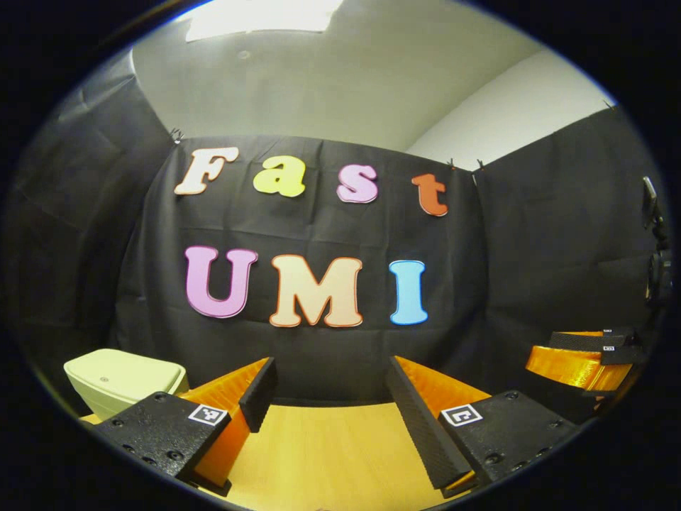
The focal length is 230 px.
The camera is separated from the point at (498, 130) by 919 millimetres.
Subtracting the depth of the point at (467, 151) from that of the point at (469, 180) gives -251 millimetres.
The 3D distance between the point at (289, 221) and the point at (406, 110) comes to 1760 millimetres.
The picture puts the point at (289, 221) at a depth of 850 millimetres.
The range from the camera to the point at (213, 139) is 878 millimetres.
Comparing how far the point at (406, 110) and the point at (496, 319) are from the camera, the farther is the point at (406, 110).
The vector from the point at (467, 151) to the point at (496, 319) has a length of 1269 millimetres.
